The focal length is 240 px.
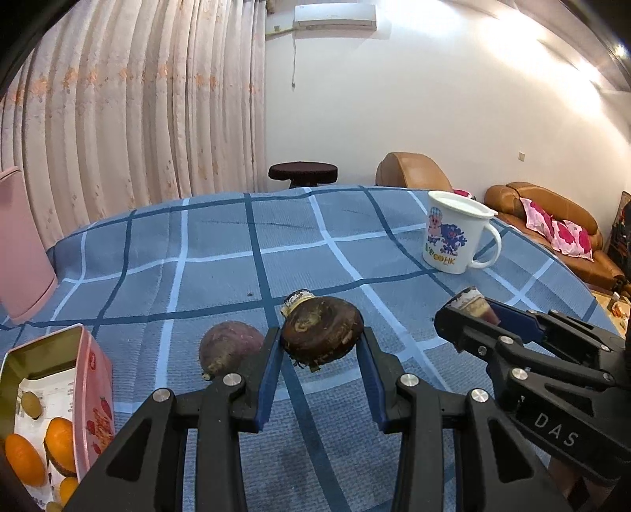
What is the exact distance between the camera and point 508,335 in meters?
0.085

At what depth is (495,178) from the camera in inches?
76.62

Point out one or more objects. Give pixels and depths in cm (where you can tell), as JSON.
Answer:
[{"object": "pink tin", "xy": [93, 394]}, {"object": "dark brown round fruit", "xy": [322, 335], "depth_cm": 10.3}, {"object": "checked cloth", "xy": [221, 252], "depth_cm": 31.0}]

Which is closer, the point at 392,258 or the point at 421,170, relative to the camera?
the point at 392,258

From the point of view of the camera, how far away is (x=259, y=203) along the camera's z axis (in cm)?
36.3

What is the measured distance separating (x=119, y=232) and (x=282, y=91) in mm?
2448

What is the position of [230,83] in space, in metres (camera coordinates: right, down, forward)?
(-0.712, -1.544, 1.444)

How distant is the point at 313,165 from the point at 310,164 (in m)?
0.051

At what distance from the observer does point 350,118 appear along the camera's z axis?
2045mm

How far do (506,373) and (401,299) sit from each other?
18.4 cm

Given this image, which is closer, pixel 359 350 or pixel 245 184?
pixel 359 350

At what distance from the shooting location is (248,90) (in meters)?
1.682

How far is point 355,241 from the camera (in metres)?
0.351

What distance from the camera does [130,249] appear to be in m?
0.288

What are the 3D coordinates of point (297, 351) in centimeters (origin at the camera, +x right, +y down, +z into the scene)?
(-0.9, 3.5, 10.1)

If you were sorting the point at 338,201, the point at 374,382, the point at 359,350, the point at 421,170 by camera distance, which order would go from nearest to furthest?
1. the point at 374,382
2. the point at 359,350
3. the point at 338,201
4. the point at 421,170

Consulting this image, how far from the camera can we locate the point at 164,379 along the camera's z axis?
5.90 inches

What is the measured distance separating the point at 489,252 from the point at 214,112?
74.48 inches
